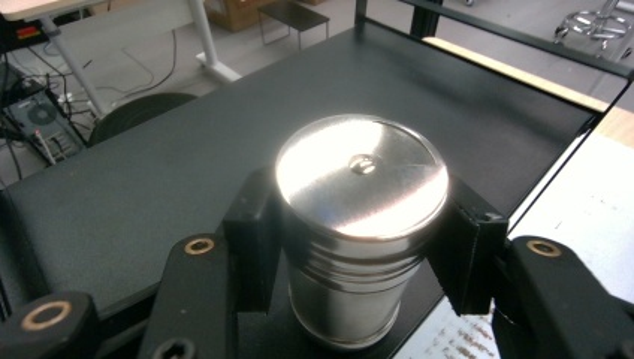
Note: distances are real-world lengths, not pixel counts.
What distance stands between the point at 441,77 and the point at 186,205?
199mm

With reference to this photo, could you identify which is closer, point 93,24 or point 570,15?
point 93,24

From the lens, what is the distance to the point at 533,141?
196 mm

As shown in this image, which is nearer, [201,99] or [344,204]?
[344,204]

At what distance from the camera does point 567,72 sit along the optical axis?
5.557ft

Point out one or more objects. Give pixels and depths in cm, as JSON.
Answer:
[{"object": "shiny metal canister", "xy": [358, 225], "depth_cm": 5.9}]

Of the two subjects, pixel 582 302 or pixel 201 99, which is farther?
pixel 201 99

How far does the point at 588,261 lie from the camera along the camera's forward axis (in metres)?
0.304

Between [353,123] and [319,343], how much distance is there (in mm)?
68

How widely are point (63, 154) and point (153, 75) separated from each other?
773mm

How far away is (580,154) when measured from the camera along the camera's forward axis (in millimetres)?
393

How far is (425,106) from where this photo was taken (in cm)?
22.0

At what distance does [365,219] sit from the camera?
0.059 metres

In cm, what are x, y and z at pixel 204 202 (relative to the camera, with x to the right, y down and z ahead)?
(-6.0, 1.2, 17.0)

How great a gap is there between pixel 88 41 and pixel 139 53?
73.8cm

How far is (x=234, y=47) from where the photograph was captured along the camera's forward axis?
1.992 meters

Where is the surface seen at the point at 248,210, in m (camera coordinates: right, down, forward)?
(-0.015, 0.006, 0.069)

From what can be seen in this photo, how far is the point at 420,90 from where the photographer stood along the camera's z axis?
0.232m
